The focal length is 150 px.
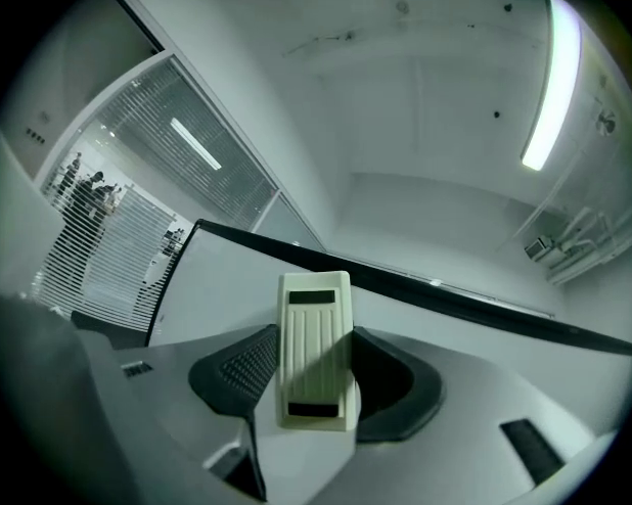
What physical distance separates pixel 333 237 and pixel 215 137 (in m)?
1.959

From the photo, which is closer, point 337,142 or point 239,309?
point 239,309

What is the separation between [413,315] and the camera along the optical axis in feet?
0.336

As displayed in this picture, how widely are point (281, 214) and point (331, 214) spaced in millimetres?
953

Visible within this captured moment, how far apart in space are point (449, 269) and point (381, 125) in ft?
6.559

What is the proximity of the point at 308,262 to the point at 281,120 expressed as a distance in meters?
1.500

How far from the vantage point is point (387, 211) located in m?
2.138

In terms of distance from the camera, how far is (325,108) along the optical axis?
1413 millimetres

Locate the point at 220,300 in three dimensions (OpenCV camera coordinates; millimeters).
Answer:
(-121, 61, 173)

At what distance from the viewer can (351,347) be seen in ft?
0.283

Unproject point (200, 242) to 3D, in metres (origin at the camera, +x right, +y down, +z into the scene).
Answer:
(-0.211, -0.018, 0.245)

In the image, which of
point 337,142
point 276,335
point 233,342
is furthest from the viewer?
point 337,142

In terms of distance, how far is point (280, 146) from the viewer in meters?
1.162

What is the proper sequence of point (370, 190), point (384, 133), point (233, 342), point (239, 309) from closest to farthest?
point (233, 342) → point (239, 309) → point (384, 133) → point (370, 190)

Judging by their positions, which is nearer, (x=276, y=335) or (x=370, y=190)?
(x=276, y=335)

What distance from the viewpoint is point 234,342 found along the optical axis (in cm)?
6.2

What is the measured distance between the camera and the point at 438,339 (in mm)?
88

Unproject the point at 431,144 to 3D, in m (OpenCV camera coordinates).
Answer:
(1.430, -1.343, 1.408)

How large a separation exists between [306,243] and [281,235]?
45.2 cm

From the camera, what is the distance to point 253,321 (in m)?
0.146

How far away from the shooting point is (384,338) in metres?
0.070

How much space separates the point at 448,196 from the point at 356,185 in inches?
57.93

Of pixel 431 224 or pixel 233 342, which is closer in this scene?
pixel 233 342
